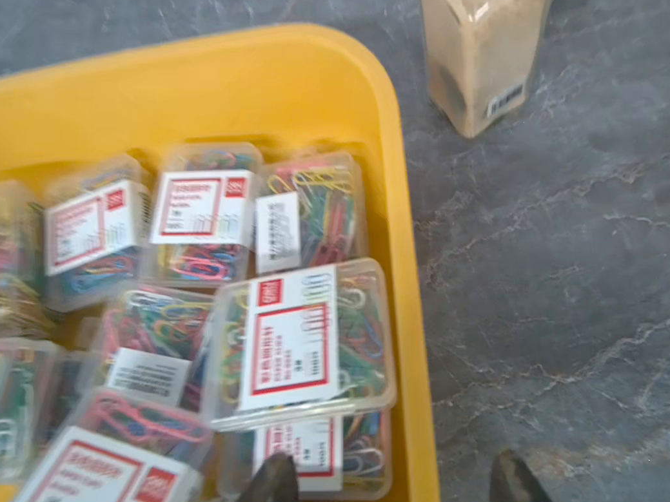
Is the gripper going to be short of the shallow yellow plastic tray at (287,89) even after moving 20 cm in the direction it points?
no
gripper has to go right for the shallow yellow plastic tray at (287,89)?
no
